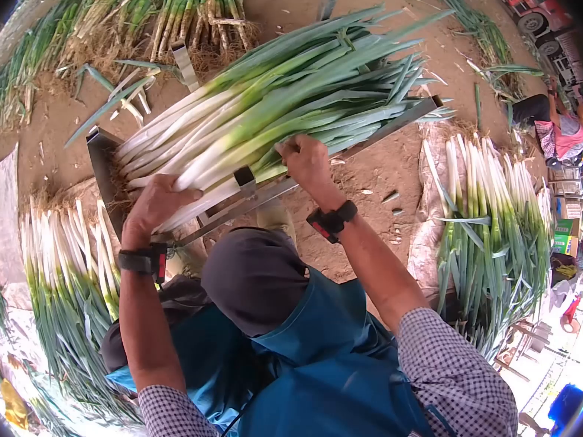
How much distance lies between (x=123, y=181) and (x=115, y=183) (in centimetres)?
2.6

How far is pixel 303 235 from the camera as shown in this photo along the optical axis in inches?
30.18

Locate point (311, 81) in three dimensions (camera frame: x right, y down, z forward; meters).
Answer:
(0.042, -0.283, 0.411)

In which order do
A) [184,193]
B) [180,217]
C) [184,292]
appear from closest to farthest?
[184,193] → [180,217] → [184,292]

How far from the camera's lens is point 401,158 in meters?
0.842

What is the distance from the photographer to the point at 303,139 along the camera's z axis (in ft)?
1.257

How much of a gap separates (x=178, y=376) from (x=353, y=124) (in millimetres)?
529

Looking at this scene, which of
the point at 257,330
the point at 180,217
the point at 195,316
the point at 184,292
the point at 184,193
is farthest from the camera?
the point at 184,292

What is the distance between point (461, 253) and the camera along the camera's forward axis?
32.64 inches

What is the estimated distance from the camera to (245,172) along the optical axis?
0.297 metres

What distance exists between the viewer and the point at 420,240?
2.715ft

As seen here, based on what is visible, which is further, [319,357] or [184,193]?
[184,193]

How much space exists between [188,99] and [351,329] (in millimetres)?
555

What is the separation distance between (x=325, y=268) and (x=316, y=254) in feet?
0.192

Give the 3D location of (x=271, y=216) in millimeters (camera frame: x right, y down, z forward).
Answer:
(-60, -7, 702)

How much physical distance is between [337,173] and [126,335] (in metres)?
0.740

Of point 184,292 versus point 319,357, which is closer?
point 319,357

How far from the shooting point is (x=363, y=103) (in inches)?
16.30

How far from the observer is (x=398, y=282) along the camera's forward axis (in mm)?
322

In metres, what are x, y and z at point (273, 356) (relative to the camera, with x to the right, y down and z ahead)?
(-0.031, 0.248, 0.357)

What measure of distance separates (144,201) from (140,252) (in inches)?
3.03

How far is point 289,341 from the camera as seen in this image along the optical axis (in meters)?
0.295

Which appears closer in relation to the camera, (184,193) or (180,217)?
(184,193)
